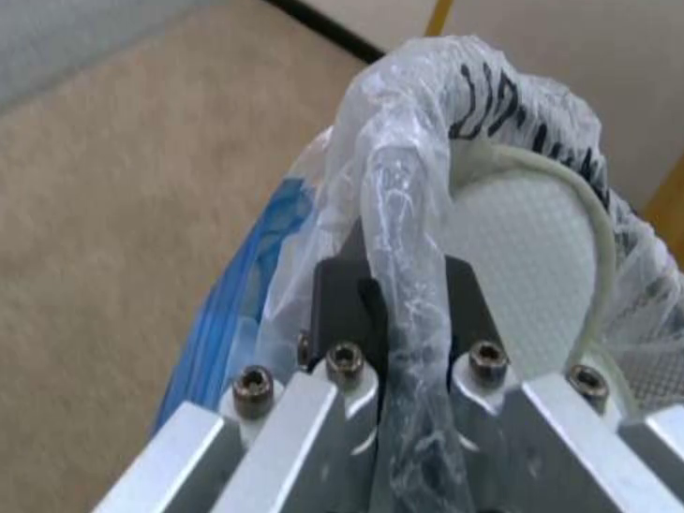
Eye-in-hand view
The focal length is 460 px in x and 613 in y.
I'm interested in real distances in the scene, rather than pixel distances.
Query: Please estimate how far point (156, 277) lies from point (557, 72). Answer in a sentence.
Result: A string stretched from point (156, 277) to point (557, 72) would measure 117 cm.
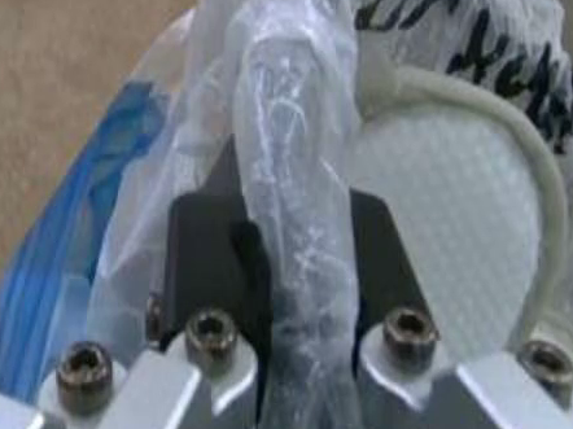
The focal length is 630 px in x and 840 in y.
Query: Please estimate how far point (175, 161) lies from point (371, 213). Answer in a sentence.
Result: A string stretched from point (175, 161) to point (371, 213) would measure 4 cm.
